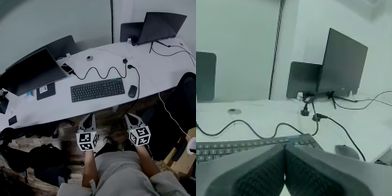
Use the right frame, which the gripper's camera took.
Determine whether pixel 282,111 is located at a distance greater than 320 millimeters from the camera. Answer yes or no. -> Yes
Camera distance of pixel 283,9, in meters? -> Depth: 0.902 meters.
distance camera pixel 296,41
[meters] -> It's about 0.835 meters away.
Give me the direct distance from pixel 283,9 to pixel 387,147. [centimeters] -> About 103.4 centimeters.
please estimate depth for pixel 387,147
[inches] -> Roughly 19.8 inches.
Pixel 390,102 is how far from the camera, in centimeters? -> Close to 128.8 centimeters.
